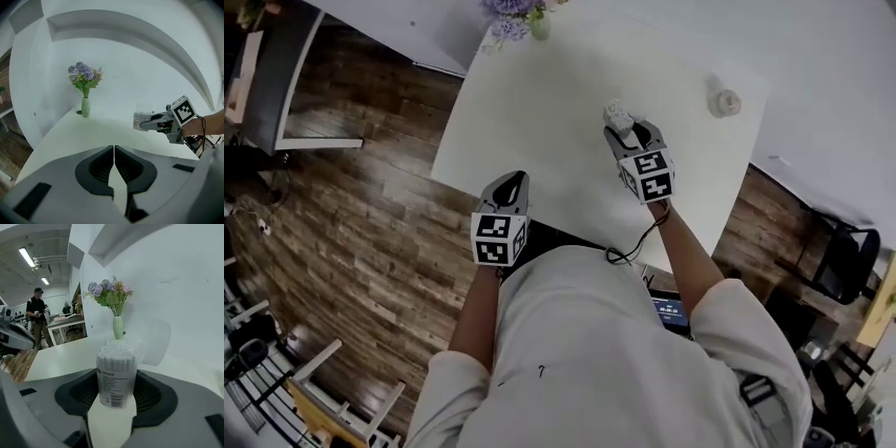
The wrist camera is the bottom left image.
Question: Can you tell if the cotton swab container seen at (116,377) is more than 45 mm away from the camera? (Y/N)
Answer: Y

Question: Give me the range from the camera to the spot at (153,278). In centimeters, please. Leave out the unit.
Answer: 28.8

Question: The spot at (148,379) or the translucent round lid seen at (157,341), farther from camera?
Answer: translucent round lid seen at (157,341)

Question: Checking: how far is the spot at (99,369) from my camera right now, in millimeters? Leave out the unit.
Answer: 76

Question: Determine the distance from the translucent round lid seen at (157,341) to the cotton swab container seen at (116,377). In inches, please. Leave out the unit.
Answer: 14.3

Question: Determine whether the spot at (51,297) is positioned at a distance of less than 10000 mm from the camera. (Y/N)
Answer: Y

